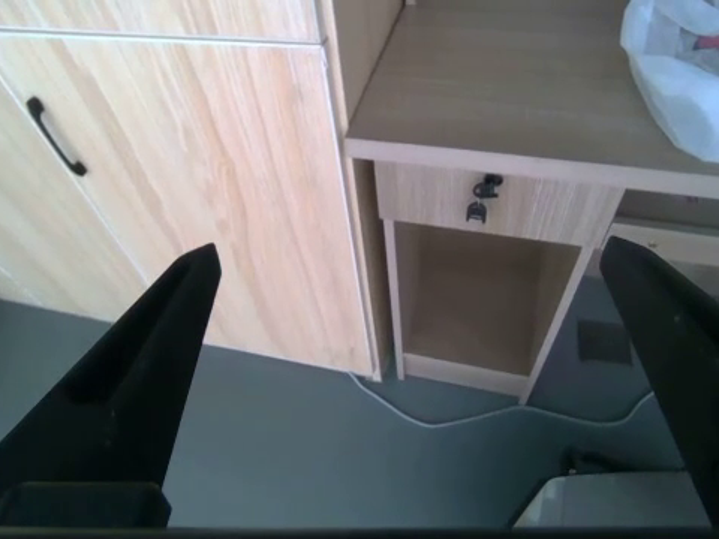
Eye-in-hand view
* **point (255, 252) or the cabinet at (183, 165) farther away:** Point (255, 252)
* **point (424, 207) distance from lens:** 0.610 m
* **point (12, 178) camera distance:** 0.770 m
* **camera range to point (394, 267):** 0.745 m
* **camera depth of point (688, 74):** 0.456 m
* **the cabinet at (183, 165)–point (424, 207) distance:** 0.315 m
